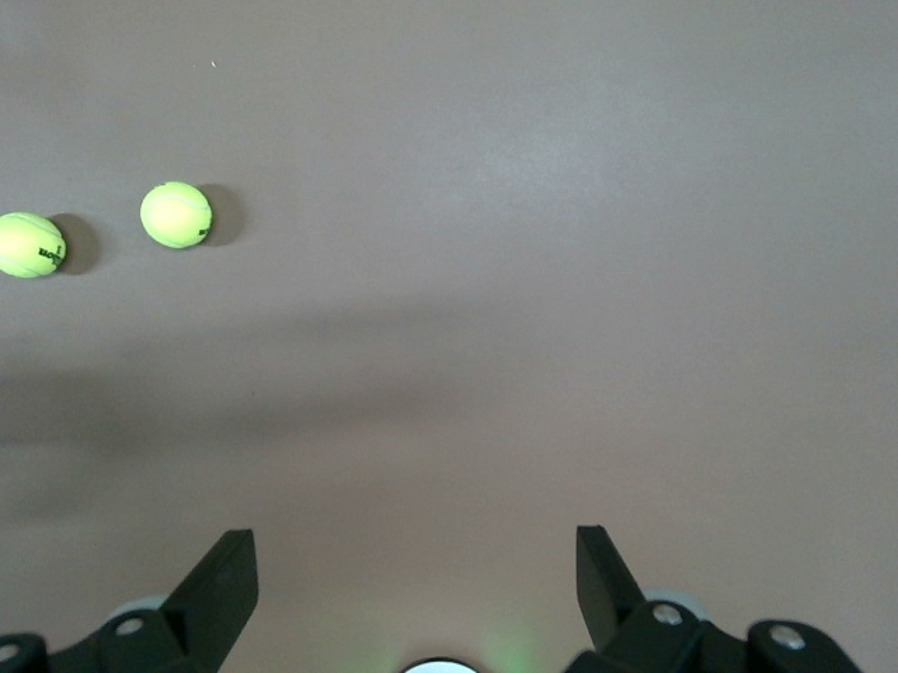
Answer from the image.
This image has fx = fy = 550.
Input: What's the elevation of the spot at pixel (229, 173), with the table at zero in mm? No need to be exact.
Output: 0
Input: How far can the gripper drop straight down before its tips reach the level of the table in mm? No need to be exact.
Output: 473
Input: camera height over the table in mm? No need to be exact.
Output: 622
